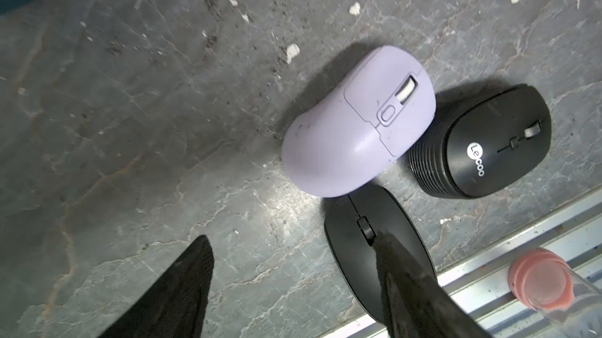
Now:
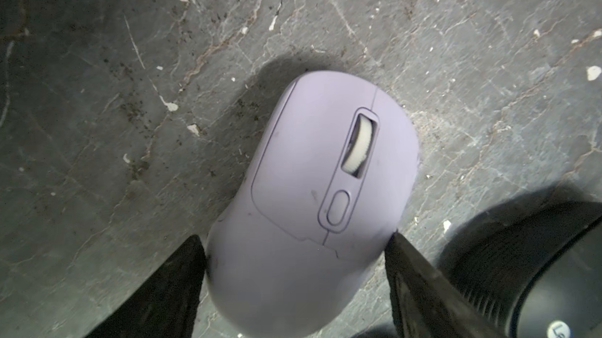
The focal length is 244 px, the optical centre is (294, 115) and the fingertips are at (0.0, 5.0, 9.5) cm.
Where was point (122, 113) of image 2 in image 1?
[204, 4]
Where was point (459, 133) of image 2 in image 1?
[418, 33]
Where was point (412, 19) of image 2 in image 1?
out of view
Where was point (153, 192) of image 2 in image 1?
[218, 57]
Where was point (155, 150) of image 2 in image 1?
[222, 29]
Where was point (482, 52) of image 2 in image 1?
out of view
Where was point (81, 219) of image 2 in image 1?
[174, 70]
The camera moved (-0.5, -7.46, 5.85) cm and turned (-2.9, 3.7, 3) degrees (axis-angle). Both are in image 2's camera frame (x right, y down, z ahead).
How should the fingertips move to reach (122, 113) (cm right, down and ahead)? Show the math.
Match in image 1: (204, 4)
Lens distortion: small, but non-square pixels can throw off triangulation
Depth ≈ 10.0 cm
Right of the camera = (x − centre x) × depth ÷ focal length = (122 − 294) × 10.0 ÷ 244 = -7.0 cm
Down from the camera = (y − centre y) × depth ÷ focal length = (113 − 115) × 10.0 ÷ 244 = -0.1 cm
Offset = (right, down, depth) − fingertips = (-7.0, -0.1, 10.0) − (0.0, 5.0, 9.5) = (-7.0, -5.1, 0.5) cm
Is that point where the fingertips would close? no
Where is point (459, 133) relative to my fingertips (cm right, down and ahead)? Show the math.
Match in image 1: (418, 33)
Lens distortion: small
Corrected for the turn = (418, 33) rotated by (2.9, -3.7, -3) degrees = (396, 16)
Disparity in y = 16 − 133 = -117 px
Pixels from centre = 16 − 115 = -99 px
Depth = (focal length × move down − pixels from centre × move ahead) ÷ disparity = (244 × (-7.46) − (-99) × 5.85) ÷ (-117) = (-1820.24 − (-579.15)) ÷ (-117) = -1241.09 ÷ (-117) = 10.6 cm
Right of the camera = (x − centre x) × depth ÷ focal length = (459 − 294) × 10.6 ÷ 244 = 7.2 cm
Down from the camera = (y − centre y) × depth ÷ focal length = (133 − 115) × 10.6 ÷ 244 = 0.8 cm
Offset = (right, down, depth) − fingertips = (7.2, 0.8, 10.6) − (0.0, 5.0, 9.5) = (7.2, -4.2, 1.1) cm
Is that point where the fingertips would close? no
